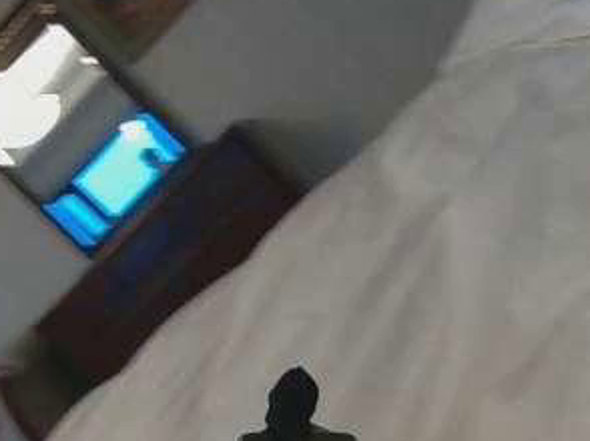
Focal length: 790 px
What's the straight distance from the surface at (279, 273) over to the surface at (277, 291)?
A) 0.09 meters B) 0.18 meters C) 0.68 meters D) 0.35 meters
A) 0.09 meters
Hey, which is nearer the camera, the surface at (59, 255) or the surface at (498, 233)?
A) the surface at (498, 233) B) the surface at (59, 255)
A) the surface at (498, 233)
I wonder if the surface at (173, 237) is further away from the camera than the surface at (277, 291).
A) Yes B) No
A) Yes
Using depth, how far is the surface at (173, 237) from the surface at (157, 25)?
A) 0.24 meters B) 0.96 meters C) 0.48 meters D) 1.92 meters
B) 0.96 meters
What depth does the camera see the surface at (157, 25) at?
A) 3.30 meters B) 15.28 meters C) 32.88 meters D) 7.10 meters
A) 3.30 meters
